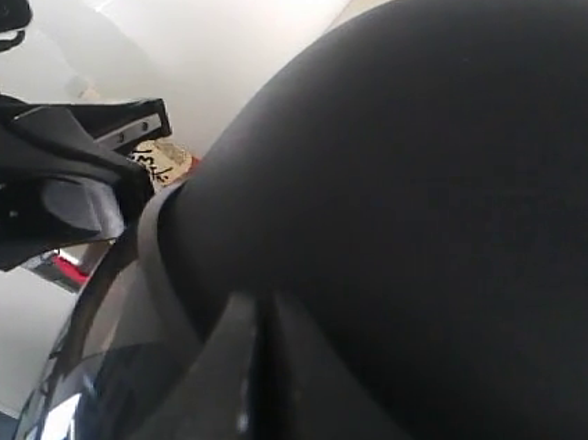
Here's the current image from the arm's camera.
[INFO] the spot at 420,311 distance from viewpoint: 11.5cm
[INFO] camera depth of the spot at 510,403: 10.6cm
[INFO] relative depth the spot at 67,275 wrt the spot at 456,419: 85.0cm
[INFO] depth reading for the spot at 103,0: 87.4cm
